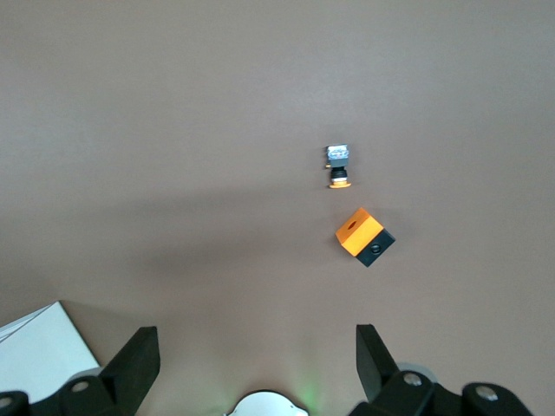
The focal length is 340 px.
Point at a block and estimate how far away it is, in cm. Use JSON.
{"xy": [361, 236], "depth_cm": 57.7}
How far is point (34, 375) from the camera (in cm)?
57.0
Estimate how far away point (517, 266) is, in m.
0.663
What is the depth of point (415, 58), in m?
0.581
